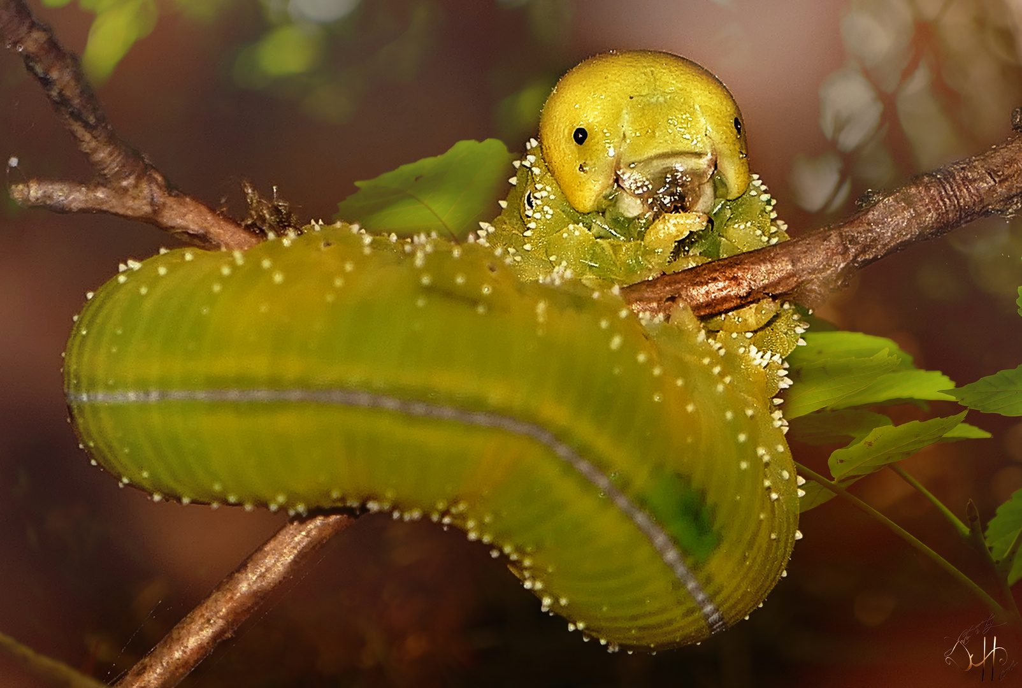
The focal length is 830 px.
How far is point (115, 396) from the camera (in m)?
0.017
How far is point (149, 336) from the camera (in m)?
0.017
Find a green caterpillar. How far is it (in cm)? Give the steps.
Position in the image: (478, 390)
Edges: (69, 344), (780, 421)
Size in the image = √((780 − 69)² + (421 − 344)²) = 715 px
Real size ≈ 1.5 cm
Depth = focal length × real size / size in the image = 830 × 1.5 / 715 = 1.7 cm
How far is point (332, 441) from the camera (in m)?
0.016
